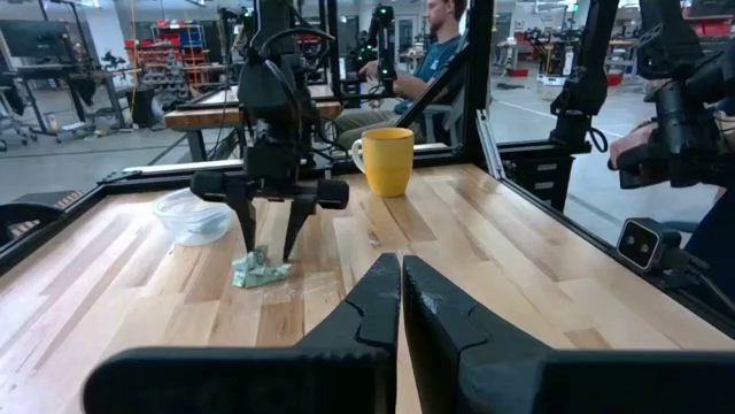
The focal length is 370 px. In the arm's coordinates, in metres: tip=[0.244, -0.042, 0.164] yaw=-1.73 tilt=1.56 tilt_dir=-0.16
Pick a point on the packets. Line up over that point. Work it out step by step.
Packets: at (262, 273)
Going straight down, the gripper lands: below the picture
Error right in the picture ~ -0.145 m
Error up in the picture ~ 0.277 m
Picture right, in the arm's axes = (cos(yaw), sin(yaw)) = (cos(-1.73), sin(-1.73)) = (-0.159, -0.987)
Picture up, in the arm's axes = (-sin(yaw), cos(yaw)) = (0.987, -0.159)
Move = error right * picture right + error up * picture up = -0.145 * (-0.159, -0.987) + 0.277 * (0.987, -0.159) = (0.296, 0.099) m
Target = tip + move = (0.244, -0.042) + (0.296, 0.099) = (0.540, 0.057) m
Distance to move = sqrt(0.296**2 + 0.099**2) = 0.312 m
Lined up already (within 0.02 m)? 0.312 >= 0.02, so no
